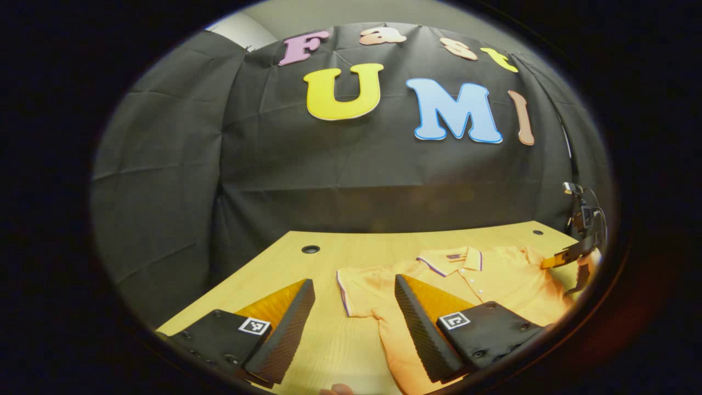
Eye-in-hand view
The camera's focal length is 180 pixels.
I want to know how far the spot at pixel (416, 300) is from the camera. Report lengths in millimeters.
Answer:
94 mm
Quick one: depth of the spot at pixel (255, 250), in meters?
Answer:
0.823 m
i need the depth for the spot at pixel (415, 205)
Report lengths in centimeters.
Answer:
64.7 cm
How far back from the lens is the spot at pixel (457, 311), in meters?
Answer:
0.070 m
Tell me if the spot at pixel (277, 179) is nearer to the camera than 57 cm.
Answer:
No
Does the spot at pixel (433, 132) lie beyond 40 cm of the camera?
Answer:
Yes
